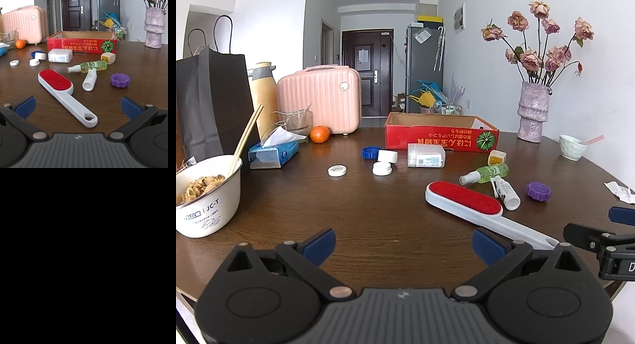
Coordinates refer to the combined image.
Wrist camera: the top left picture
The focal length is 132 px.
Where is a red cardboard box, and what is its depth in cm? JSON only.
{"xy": [82, 43], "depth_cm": 57.1}
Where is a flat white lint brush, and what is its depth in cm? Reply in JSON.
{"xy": [64, 92], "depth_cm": 28.6}
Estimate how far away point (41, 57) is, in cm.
50.7
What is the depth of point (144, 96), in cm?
28.7
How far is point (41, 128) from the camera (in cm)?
21.5
